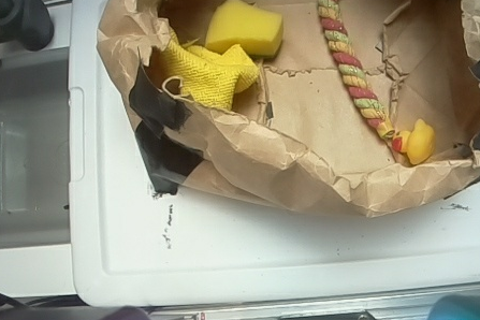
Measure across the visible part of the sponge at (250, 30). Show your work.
Actual size ≈ 5.9 cm
Edges: (210, 20), (282, 38)
Size in the image = √((282 - 210)² + (38 - 20)²) = 74 px
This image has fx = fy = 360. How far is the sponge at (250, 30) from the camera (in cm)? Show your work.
Distance from the camera = focal length × actual size / size in the image = 360 × 5.9 / 74 = 28.7 cm
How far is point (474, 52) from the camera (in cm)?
19.4
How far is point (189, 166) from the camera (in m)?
0.234
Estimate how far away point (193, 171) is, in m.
0.236
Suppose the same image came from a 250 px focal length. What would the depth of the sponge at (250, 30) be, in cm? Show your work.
Distance from the camera = focal length × actual size / size in the image = 250 × 5.9 / 74 = 19.9 cm
